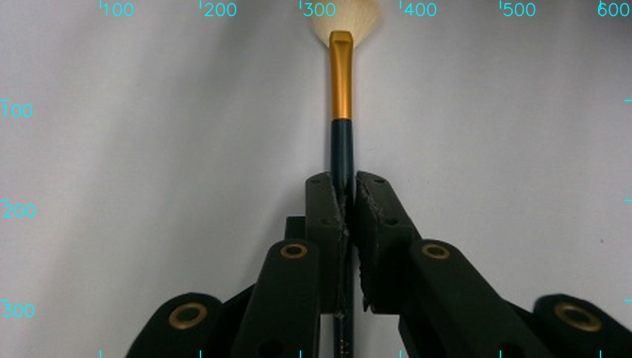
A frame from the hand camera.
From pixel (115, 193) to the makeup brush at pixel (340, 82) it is 9 centimetres.
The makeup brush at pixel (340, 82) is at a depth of 10 centimetres.
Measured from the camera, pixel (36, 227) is 11 centimetres away.
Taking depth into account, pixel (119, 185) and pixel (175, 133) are 3 centimetres apart.
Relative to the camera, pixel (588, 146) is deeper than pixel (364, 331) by 3 centimetres.
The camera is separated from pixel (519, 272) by 11 centimetres.
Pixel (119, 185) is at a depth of 12 centimetres.
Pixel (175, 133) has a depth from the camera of 12 centimetres.
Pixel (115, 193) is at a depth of 12 centimetres.
